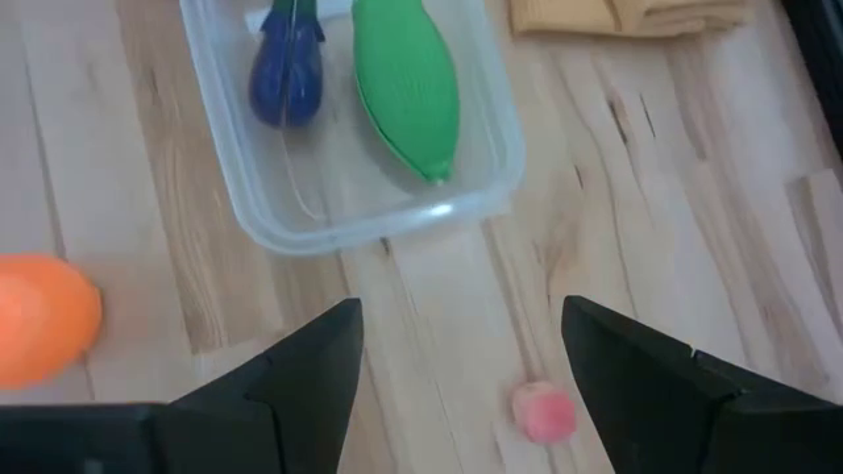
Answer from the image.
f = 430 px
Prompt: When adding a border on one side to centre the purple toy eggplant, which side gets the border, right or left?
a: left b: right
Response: a

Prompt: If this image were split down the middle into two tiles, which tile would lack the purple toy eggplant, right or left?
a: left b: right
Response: b

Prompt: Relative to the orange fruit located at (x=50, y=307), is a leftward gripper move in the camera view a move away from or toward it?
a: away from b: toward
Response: b

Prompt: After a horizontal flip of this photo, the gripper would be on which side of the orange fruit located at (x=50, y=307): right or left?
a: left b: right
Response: a

